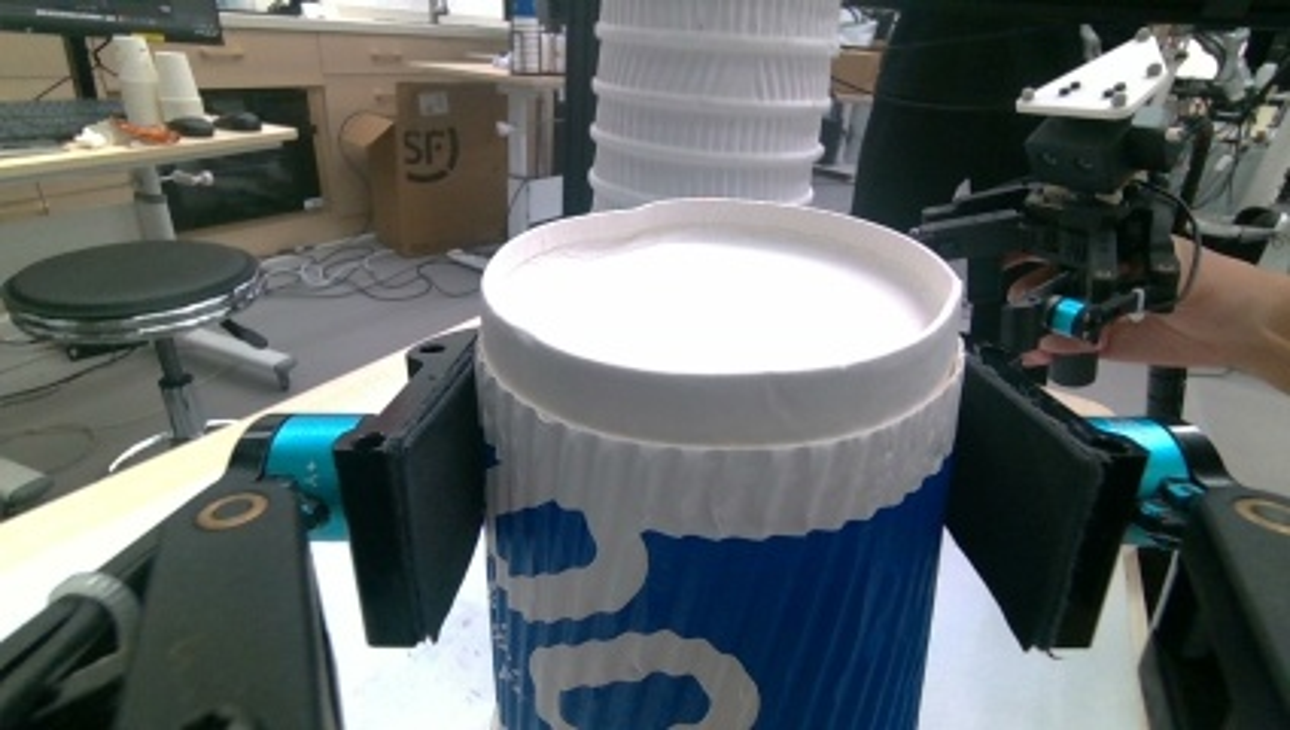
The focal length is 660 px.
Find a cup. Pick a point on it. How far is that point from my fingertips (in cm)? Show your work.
Where the fingertips would meet: pixel (701, 408), depth ≈ 11.4 cm
Cup: pixel (716, 503), depth ≈ 6.8 cm
Forward = object depth − fingertip depth = 6.8 − 11.4 = -4.6 cm
Right of the fingertips ≈ -0.2 cm
Down from the fingertips ≈ 0.7 cm
Total distance = √(forward² + right² + down²) = √((-4.6)² + (-0.2)² + 0.7²) = 4.7 cm
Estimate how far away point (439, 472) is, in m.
0.079
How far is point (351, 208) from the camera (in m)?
2.729
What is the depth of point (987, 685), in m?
0.315
